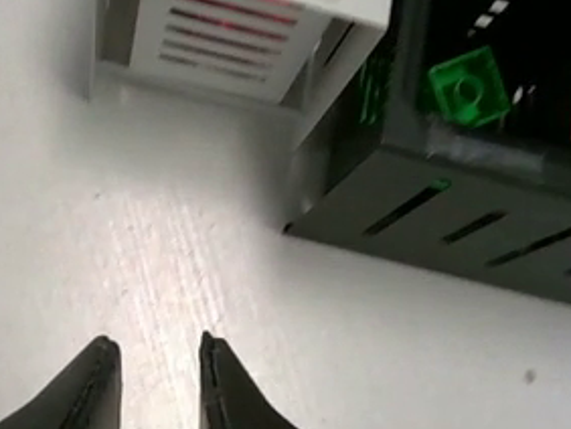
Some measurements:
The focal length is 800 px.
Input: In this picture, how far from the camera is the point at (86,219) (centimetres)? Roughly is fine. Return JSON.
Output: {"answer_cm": 38}
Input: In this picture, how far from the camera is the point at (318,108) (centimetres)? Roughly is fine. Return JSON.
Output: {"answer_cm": 38}
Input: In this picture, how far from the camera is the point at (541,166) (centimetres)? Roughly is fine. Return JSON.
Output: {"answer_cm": 30}
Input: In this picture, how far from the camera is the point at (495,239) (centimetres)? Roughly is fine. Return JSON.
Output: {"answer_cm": 36}
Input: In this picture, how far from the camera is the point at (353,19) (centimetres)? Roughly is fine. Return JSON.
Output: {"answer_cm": 30}
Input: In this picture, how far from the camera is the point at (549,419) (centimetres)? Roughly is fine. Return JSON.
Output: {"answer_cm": 42}
